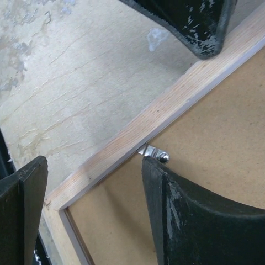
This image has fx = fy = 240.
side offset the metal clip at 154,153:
Right: 1.5 inches.
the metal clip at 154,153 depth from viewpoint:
6.0 inches.
